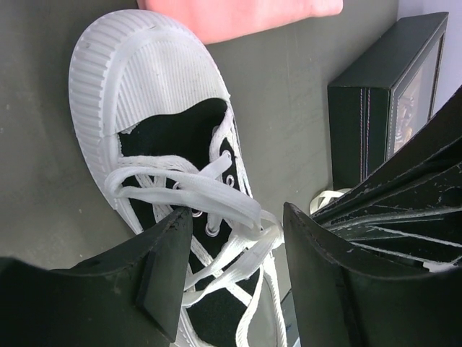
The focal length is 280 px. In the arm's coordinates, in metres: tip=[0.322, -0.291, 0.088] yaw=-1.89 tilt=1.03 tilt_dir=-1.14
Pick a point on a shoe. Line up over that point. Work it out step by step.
Shoe: at (153, 116)
Spot straight below the gripper: (236, 210)
Gap right in the image ≈ -0.027 m
Gap up in the image ≈ 0.049 m
Image right, in the arm's axes = (cos(yaw), sin(yaw)) = (cos(-1.89), sin(-1.89)) = (-0.314, -0.949)
Image up, in the arm's axes = (-sin(yaw), cos(yaw)) = (0.949, -0.314)
Move = gap right × image right + gap up × image up = -0.027 × (-0.314, -0.949) + 0.049 × (0.949, -0.314) = (0.055, 0.010) m
Goal = tip + move = (0.322, -0.291) + (0.055, 0.010) = (0.377, -0.281) m
Length of the move = √(0.055² + 0.010²) = 0.056 m
Lined up already (within 0.02 m)? 0.056 ≥ 0.02, so no
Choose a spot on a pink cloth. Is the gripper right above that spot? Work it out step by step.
Pink cloth: at (217, 21)
Spot straight below the gripper: (236, 210)
Gap right in the image ≈ 0.041 m (measured parallel to the ground, though from here the point appears left of the landing spot)
Gap up in the image ≈ 0.108 m
Image right, in the arm's axes = (cos(yaw), sin(yaw)) = (cos(-1.89), sin(-1.89)) = (-0.314, -0.949)
Image up, in the arm's axes = (-sin(yaw), cos(yaw)) = (0.949, -0.314)
Move = gap right × image right + gap up × image up = 0.041 × (-0.314, -0.949) + 0.108 × (0.949, -0.314) = (0.090, -0.073) m
Goal = tip + move = (0.322, -0.291) + (0.090, -0.073) = (0.412, -0.364) m
Length of the move = √(0.090² + (-0.073)²) = 0.116 m
Lined up (within 0.02 m)? 0.116 ≥ 0.02, so no
